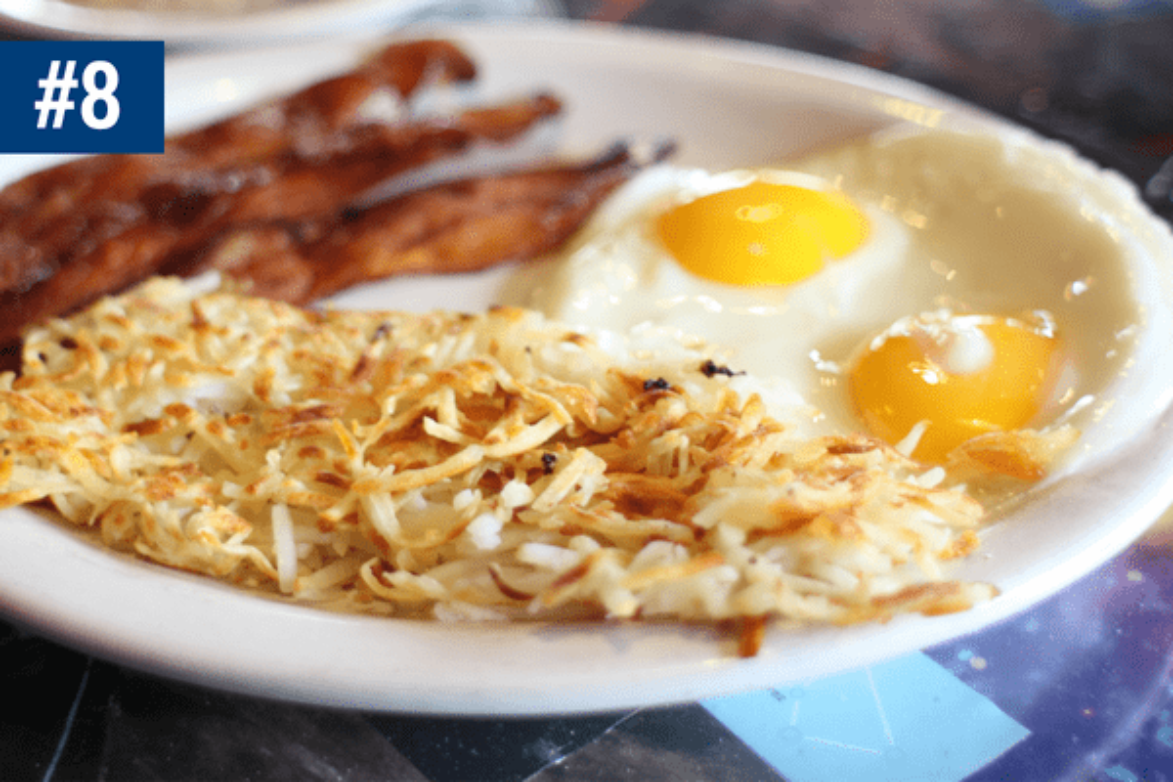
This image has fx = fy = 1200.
> How far away from the viewer does the egg yolk located at (761,233) sit? I need it in centimetres.
24.6 centimetres.
> Give me the depth of the spot at pixel (217,458). I need it in centimetres.
19.0 centimetres.
> the cooked bacon located at (423,231) vs the spot at pixel (679,589), which is further away
The cooked bacon located at (423,231).
> The spot at pixel (560,415) — depth? I need it in centimetres.
18.1 centimetres.
> Estimate the distance from the camera to the sunny-side-up egg located at (870,286). I need it in centimetres.
23.9 centimetres.
> How far from the camera would you say the spot at pixel (137,255) is? I need it in centimetres.
24.7 centimetres.
